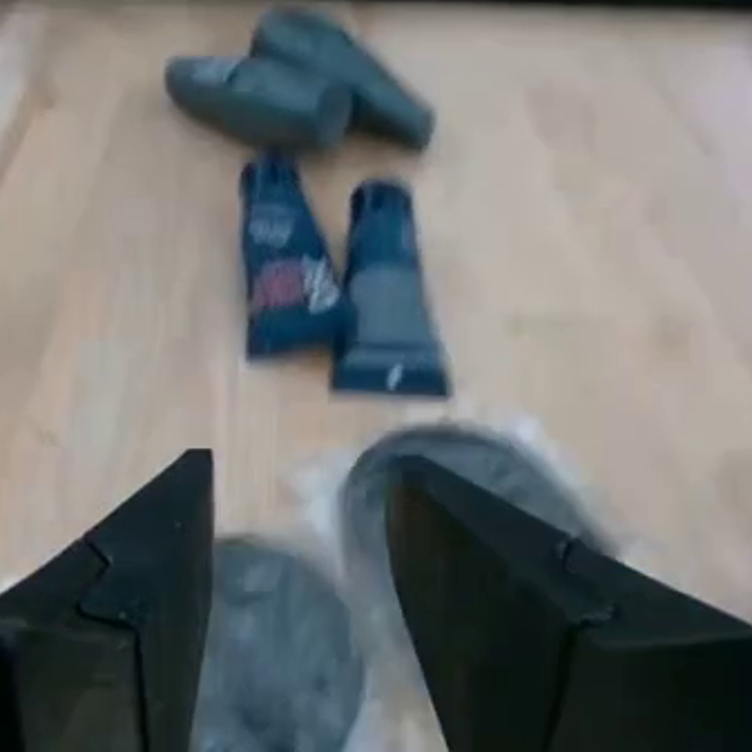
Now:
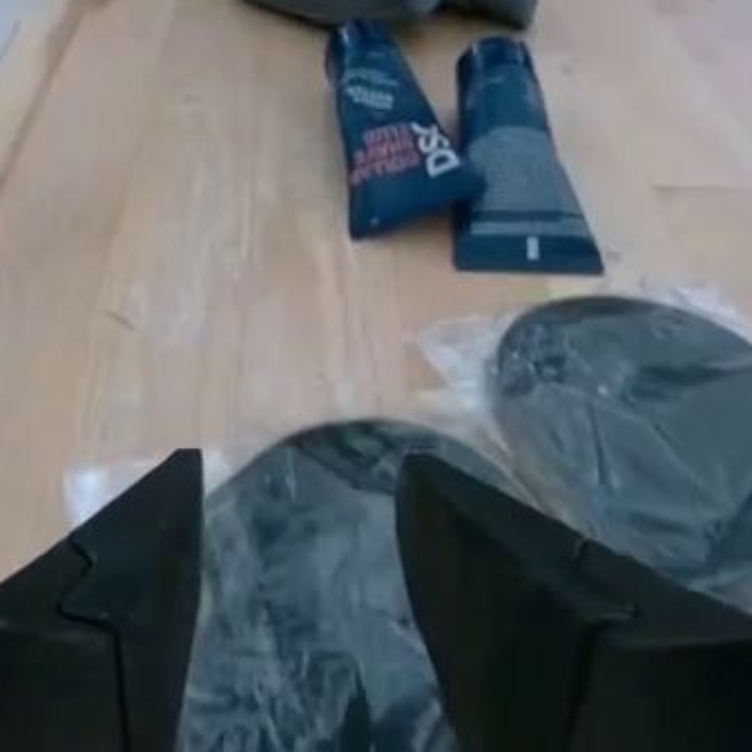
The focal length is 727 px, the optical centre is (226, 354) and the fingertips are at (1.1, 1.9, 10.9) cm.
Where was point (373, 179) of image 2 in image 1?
[265, 310]
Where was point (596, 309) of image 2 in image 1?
[438, 437]
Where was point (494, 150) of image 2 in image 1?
[370, 285]
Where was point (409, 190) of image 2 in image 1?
[294, 323]
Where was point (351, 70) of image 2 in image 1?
[258, 204]
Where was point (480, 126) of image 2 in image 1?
[361, 261]
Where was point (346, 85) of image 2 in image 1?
[252, 219]
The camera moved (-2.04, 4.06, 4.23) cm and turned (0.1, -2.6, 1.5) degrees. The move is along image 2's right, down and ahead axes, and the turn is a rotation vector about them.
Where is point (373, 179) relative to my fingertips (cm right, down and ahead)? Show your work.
In image 1: (265, 310)
Lens distortion: small
Without the rotation = (265, 310) rotated by (-0.1, 2.6, -1.5) degrees = (297, 310)
Shift in y = 310 - 179 = 131 px
Pixels from centre = 310 - 354 = -44 px
Depth = (focal length * move down - pixels from centre * move ahead) / shift = (727 * 4.06 - (-44) * 4.23) / 131 = (2951.62 - (-186.12)) / 131 = 3137.74 / 131 = 24.0 cm
Right of the camera = (x - centre x) * depth / focal length = (373 - 226) * 24.0 / 727 = 4.9 cm
Down from the camera = (y - centre y) * depth / focal length = (179 - 354) * 24.0 / 727 = -5.8 cm
From the fingertips = (right, down, depth) - fingertips = (4.9, -5.8, 24.0) - (1.1, 1.9, 10.9) = (3.8, -7.7, 13.1) cm
Between the fingers? no
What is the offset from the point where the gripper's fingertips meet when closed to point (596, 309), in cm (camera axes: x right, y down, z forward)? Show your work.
In image 1: (438, 437)
Lens distortion: small
Without the rotation = (438, 437) rotated by (-0.1, 2.6, -1.5) degrees = (477, 433)
Shift in y = 433 - 309 = 124 px
Pixels from centre = 433 - 354 = 79 px
Depth = (focal length * move down - pixels from centre * move ahead) / shift = (727 * 4.06 - 79 * 4.23) / 124 = (2951.62 - 334.17) / 124 = 2617.45 / 124 = 21.1 cm
Right of the camera: about 10.9 cm
Down from the camera: about -1.3 cm
From the fingertips = (right, down, depth) - fingertips = (10.9, -1.3, 21.1) - (1.1, 1.9, 10.9) = (9.8, -3.2, 10.2) cm
Between the fingers? no
